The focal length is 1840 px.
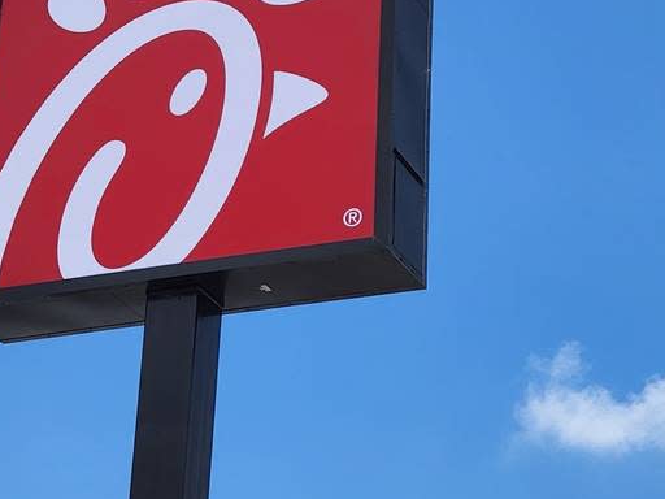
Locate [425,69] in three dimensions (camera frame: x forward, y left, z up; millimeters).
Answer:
(14764, -744, 1441)

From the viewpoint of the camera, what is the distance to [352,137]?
14018mm

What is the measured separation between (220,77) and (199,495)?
134 inches

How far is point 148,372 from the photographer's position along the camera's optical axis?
1407 cm

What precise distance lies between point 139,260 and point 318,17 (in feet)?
7.86

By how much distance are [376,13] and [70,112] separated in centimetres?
275

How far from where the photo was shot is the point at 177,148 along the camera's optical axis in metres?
14.7

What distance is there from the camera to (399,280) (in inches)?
552

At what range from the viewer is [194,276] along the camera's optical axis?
14.2m

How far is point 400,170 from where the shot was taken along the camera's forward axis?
14019 mm

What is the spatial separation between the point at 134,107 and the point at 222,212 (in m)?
1.42

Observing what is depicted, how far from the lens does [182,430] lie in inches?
539

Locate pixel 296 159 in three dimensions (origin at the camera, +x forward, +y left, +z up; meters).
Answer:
(14.15, 0.27, 0.69)

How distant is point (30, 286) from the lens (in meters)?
14.7

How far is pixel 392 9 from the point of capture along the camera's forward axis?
47.3ft

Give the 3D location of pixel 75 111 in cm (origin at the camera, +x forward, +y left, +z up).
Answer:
(1529, 213, 115)

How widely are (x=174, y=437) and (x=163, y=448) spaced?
4.8 inches

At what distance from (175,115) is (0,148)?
1676 millimetres
